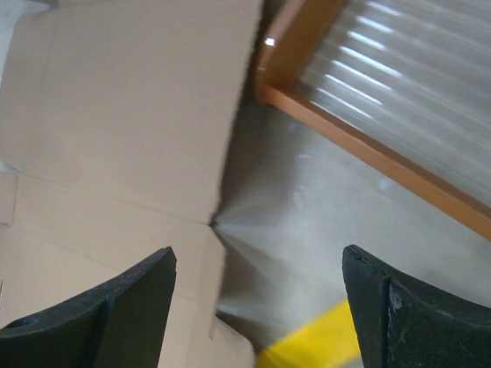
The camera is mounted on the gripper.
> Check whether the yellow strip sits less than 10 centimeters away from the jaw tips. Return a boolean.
True
